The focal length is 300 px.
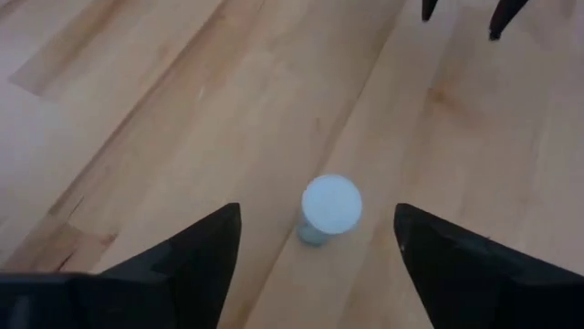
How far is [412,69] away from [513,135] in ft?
0.313

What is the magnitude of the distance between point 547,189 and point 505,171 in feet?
0.111

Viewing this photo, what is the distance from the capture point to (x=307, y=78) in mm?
237

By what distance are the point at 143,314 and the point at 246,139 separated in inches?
6.77

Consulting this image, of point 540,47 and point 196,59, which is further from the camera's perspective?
point 540,47

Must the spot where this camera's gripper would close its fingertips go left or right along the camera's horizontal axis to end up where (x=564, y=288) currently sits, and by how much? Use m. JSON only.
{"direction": "right", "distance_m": 0.034}

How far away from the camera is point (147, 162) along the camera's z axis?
0.663ft

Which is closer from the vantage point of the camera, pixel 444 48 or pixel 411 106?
pixel 411 106

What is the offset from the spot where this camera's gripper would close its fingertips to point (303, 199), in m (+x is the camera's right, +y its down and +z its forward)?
(-0.006, -0.004, 0.030)

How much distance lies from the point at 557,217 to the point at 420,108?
0.413ft

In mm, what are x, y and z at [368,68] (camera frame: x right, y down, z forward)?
(62, -82, 245)

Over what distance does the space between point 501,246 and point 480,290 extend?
1.3cm

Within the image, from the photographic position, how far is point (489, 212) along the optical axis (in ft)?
0.688

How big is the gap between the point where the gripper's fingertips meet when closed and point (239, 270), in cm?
9.7

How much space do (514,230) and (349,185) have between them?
0.147 meters

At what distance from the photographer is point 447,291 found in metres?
0.076

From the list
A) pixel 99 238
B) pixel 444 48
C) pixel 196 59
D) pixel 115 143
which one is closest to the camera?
pixel 99 238

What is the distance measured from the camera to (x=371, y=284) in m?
0.186

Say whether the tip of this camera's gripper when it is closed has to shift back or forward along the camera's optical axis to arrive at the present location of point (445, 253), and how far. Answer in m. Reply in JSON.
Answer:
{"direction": "back", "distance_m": 0.034}

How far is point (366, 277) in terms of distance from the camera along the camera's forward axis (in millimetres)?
188

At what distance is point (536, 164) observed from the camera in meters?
0.227

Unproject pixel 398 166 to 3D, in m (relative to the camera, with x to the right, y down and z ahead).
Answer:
(0.076, 0.000, 0.216)

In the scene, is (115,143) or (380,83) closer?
(115,143)

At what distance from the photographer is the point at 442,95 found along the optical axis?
24.2 centimetres

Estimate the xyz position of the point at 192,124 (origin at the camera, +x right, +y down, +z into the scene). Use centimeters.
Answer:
(-7.3, -3.1, 21.5)

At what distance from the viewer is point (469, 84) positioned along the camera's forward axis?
248mm

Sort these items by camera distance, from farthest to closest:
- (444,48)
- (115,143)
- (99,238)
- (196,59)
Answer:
(444,48)
(196,59)
(115,143)
(99,238)
